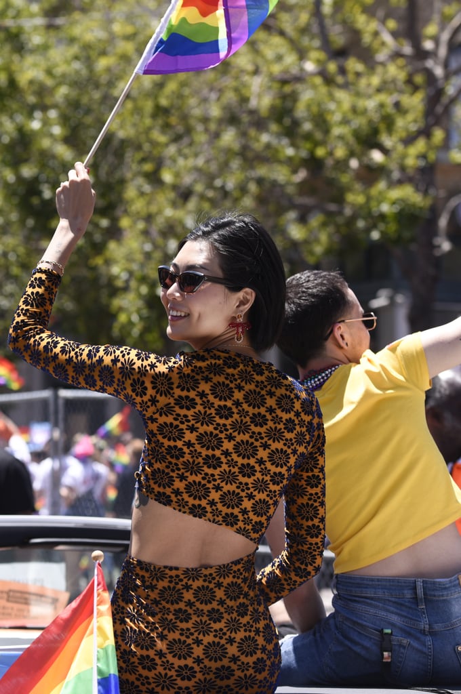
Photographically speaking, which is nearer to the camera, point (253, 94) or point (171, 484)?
point (171, 484)

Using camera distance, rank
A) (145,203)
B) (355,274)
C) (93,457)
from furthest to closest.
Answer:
1. (355,274)
2. (145,203)
3. (93,457)

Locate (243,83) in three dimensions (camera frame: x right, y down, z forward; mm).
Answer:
(191, -3810, 26719)

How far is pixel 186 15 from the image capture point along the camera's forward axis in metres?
5.18

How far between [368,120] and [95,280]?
286 inches

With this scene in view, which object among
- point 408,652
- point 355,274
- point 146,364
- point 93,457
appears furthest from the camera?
point 355,274

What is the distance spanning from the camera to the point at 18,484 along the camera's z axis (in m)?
9.89

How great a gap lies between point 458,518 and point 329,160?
21.0 m

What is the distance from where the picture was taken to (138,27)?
28.7 metres

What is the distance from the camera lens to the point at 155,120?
27.4 meters

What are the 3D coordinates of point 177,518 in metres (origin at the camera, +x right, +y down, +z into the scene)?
(-0.12, 0.38, 4.13)

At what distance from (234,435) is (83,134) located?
77.8 feet

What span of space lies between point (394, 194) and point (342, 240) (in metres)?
3.72

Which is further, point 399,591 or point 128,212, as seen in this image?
point 128,212

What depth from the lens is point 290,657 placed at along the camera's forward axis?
17.9 feet

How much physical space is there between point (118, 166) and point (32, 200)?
1.44m

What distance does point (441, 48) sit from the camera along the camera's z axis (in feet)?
86.1

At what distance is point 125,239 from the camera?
25.9m

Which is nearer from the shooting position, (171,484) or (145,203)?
(171,484)

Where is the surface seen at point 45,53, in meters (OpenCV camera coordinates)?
(-2.90, -4.59, 28.95)

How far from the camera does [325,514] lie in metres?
4.79

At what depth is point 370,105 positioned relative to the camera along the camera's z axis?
2428 cm

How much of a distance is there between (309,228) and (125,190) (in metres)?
2.92
